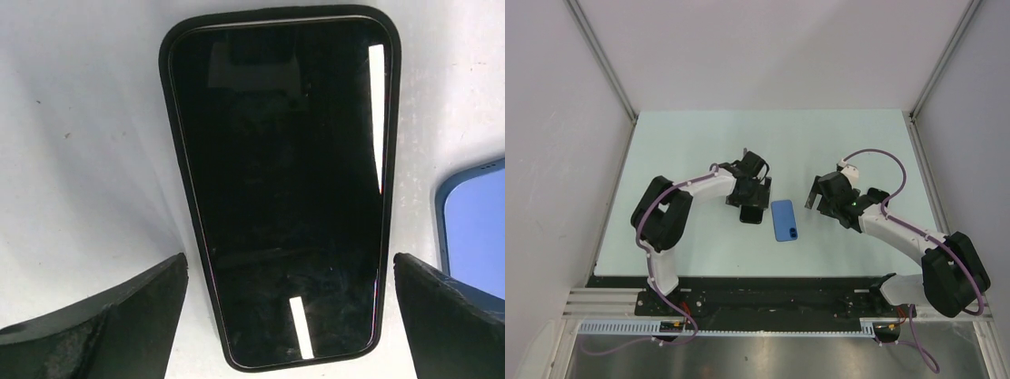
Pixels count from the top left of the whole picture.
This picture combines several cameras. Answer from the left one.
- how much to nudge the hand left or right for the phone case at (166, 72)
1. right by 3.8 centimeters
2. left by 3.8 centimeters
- 2. left by 3.8 centimeters
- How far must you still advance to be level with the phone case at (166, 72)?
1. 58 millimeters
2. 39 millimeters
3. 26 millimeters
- 3. 26 millimeters
